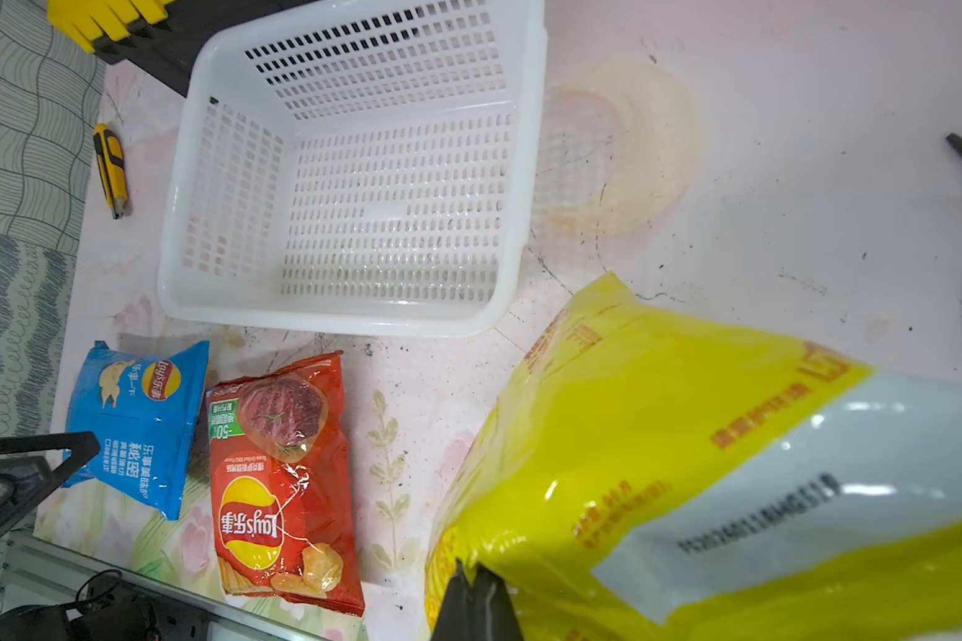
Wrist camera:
The red bag at pixel [279, 442] measures 13 cm across.
In this image, the depth of the basket is roughly 45 cm.
The camera is separated from the yellow utility knife at pixel [110, 152] by 60 cm.
